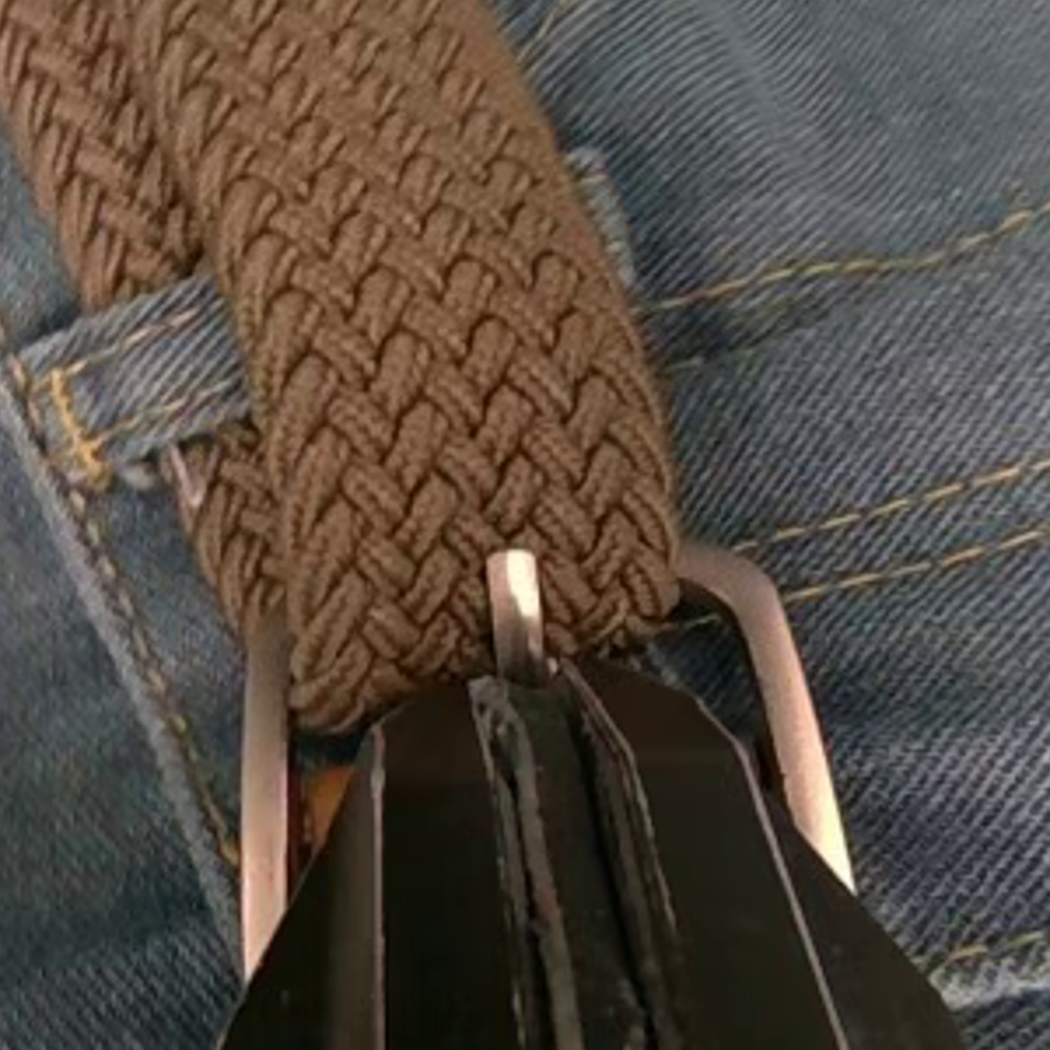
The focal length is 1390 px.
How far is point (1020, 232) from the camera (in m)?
0.125
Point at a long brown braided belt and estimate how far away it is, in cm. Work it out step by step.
Position in the image: (250, 71)
Endpoints: (77, 288), (528, 98)
Span in the image = √((528 - 77)² + (288 - 98)²) = 489 px
Actual span ≈ 3.9 cm
Distance from the camera = focal length × actual span / span in the image = 1390 × 3.9 / 489 = 11.1 cm
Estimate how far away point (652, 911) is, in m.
0.065
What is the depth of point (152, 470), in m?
0.111
